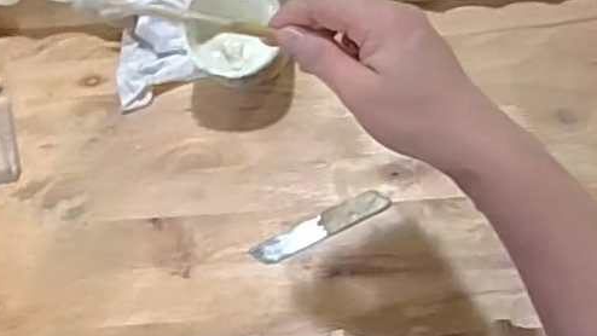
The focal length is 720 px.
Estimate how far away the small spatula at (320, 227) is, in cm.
51.5
